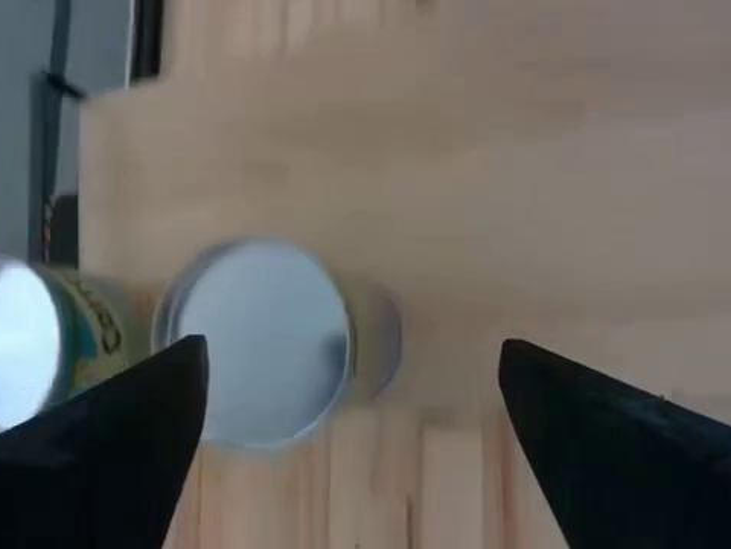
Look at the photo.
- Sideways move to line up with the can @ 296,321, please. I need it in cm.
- 1.8 centimetres to the left
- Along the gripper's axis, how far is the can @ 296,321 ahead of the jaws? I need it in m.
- about 0.039 metres
